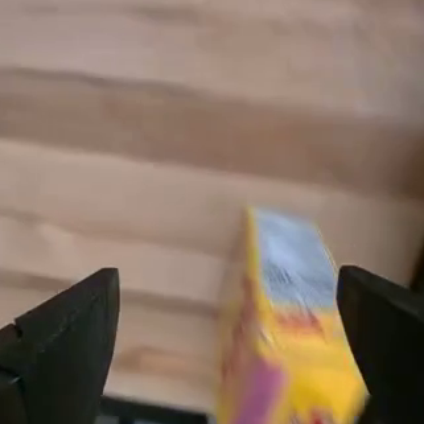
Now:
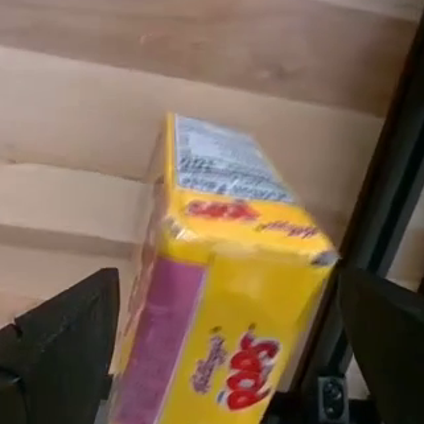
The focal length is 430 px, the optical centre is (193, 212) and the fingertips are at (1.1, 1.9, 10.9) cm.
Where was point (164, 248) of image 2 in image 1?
[257, 352]
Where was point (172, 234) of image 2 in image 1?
[262, 342]
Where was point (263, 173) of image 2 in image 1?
[325, 277]
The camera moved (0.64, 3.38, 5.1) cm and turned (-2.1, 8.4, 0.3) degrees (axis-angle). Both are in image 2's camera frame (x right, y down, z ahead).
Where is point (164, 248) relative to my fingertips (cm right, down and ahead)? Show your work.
Same point in image 1: (257, 352)
Lens distortion: small
Without the rotation = (257, 352) rotated by (2.1, -8.4, -0.3) degrees = (194, 333)
Disparity in y = 333 − 248 = 85 px
Pixels from centre = 333 − 212 = 121 px
Depth = (focal length × move down − pixels from centre × move ahead) / disparity = (430 × 3.38 − 121 × 5.1) / 85 = (1453.4 − 617.1) / 85 = 836.3 / 85 = 9.8 cm
Right of the camera = (x − centre x) × depth / focal length = (164 − 193) × 9.8 / 430 = -0.7 cm
Down from the camera = (y − centre y) × depth / focal length = (248 − 212) × 9.8 / 430 = 0.8 cm
From the fingertips = (right, down, depth) − fingertips = (-0.7, 0.8, 9.8) − (1.1, 1.9, 10.9) = (-1.8, -1.1, -1.1) cm
If I closed now, would that point be between the fingertips? maybe
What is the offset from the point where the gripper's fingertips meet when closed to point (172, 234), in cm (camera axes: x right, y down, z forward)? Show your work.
Same point in image 1: (262, 342)
Lens distortion: small
Without the rotation = (262, 342) rotated by (2.1, -8.4, -0.3) degrees = (199, 323)
Disparity in y = 323 − 234 = 89 px
Pixels from centre = 323 − 212 = 111 px
Depth = (focal length × move down − pixels from centre × move ahead) / disparity = (430 × 3.38 − 111 × 5.1) / 89 = (1453.4 − 566.1) / 89 = 887.3 / 89 = 10.0 cm
Right of the camera = (x − centre x) × depth / focal length = (172 − 193) × 10.0 / 430 = -0.5 cm
Down from the camera = (y − centre y) × depth / focal length = (234 − 212) × 10.0 / 430 = 0.5 cm
From the fingertips = (right, down, depth) − fingertips = (-0.5, 0.5, 10.0) − (1.1, 1.9, 10.9) = (-1.6, -1.4, -0.9) cm
If I closed now, would that point be between the fingertips? maybe
